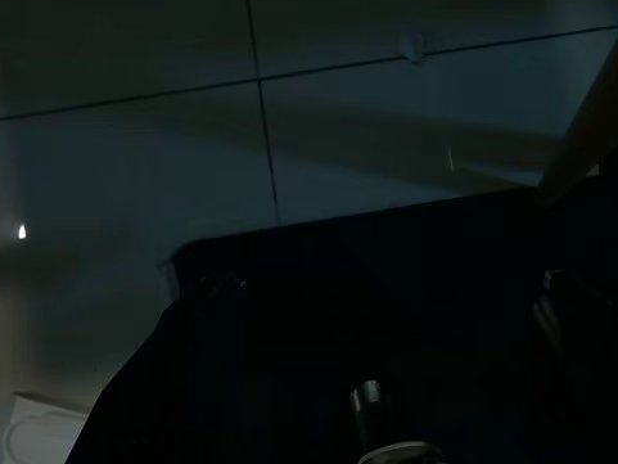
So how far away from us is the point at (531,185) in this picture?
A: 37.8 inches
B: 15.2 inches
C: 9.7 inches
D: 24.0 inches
D: 24.0 inches
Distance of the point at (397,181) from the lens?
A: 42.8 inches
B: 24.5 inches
B: 24.5 inches
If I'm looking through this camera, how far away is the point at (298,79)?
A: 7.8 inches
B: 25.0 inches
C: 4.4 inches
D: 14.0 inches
B: 25.0 inches
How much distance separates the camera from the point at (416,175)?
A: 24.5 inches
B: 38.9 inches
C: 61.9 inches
A: 24.5 inches
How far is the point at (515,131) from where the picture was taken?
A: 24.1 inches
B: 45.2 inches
A: 24.1 inches
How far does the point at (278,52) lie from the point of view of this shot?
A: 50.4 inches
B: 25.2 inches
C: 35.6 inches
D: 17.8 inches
B: 25.2 inches
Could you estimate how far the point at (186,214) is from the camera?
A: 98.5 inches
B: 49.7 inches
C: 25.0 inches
C: 25.0 inches
